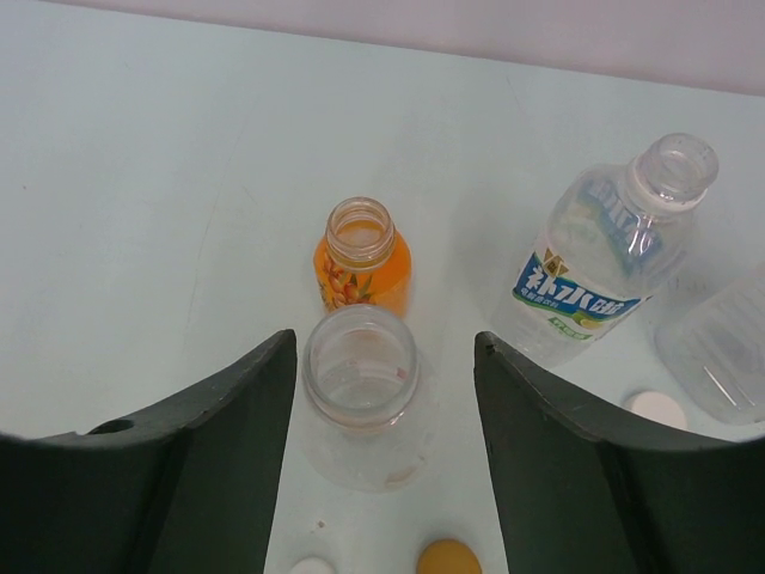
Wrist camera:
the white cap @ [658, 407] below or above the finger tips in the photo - below
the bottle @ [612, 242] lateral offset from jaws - 104 millimeters to the right
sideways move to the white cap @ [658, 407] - 190 millimeters to the right
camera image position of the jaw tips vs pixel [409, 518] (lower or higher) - higher
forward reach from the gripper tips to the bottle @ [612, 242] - 70 millimeters
